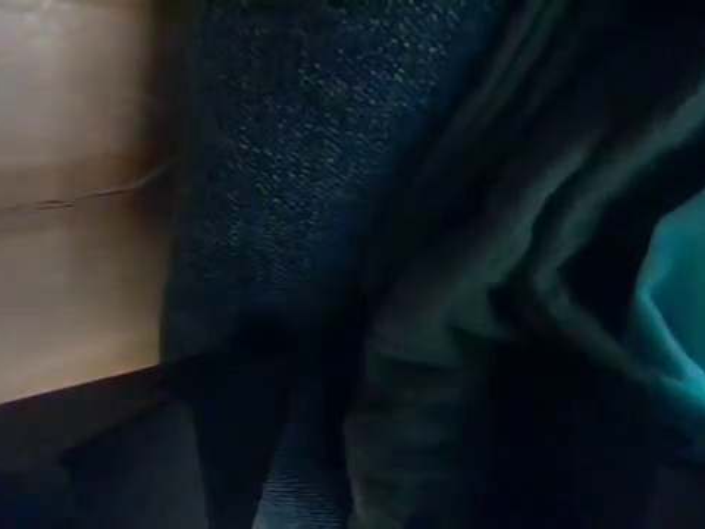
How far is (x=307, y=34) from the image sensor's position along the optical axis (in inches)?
2.85

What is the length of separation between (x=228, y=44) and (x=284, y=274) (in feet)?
0.130

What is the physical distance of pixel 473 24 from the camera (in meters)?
0.074

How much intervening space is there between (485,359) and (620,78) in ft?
0.178

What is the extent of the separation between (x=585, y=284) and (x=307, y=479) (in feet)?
0.243

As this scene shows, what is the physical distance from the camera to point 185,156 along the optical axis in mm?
82

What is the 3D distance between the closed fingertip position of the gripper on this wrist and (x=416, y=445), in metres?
0.021

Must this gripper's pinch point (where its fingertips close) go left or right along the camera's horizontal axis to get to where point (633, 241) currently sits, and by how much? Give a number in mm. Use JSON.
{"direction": "right", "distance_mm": 40}

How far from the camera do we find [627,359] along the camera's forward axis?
0.084 meters

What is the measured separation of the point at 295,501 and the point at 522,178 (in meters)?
0.088

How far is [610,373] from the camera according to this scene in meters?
0.086

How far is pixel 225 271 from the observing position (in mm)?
88

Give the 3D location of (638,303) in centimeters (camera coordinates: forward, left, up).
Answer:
(8.3, -5.0, -0.7)

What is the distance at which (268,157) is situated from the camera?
0.262 feet

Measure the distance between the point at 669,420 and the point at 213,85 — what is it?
0.083 m

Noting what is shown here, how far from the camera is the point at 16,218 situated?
0.260ft

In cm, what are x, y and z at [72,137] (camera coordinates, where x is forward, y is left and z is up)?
(8.1, 4.8, 2.2)

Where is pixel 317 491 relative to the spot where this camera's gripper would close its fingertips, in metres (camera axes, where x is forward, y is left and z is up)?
(0.002, 0.018, -0.034)

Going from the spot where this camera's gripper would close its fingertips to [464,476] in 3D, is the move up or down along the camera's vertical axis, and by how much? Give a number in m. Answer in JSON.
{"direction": "down", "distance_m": 0.024}

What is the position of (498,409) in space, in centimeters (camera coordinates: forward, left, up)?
(9.6, -3.0, -2.9)

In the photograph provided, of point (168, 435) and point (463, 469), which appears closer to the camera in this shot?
point (168, 435)

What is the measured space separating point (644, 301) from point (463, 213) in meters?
0.035

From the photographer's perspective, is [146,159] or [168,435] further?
[146,159]

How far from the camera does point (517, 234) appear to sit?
83 millimetres
